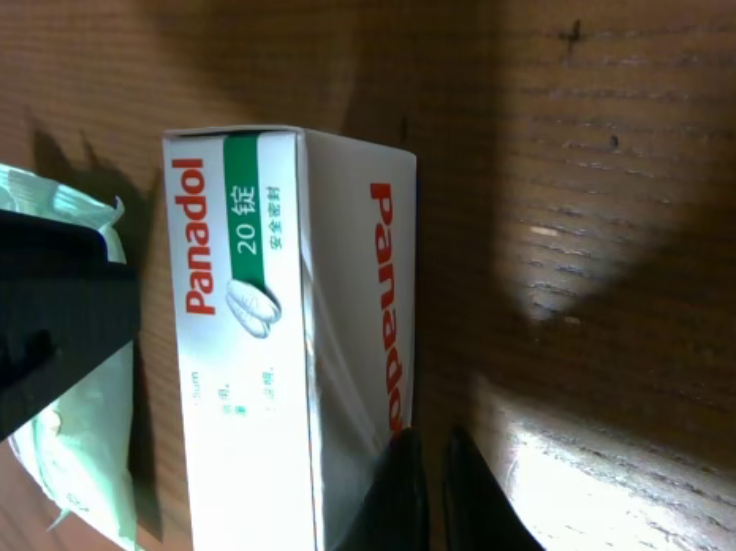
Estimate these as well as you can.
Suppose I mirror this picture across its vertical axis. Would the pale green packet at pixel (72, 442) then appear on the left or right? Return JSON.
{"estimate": "right"}
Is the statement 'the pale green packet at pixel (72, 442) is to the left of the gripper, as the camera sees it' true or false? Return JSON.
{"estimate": "true"}
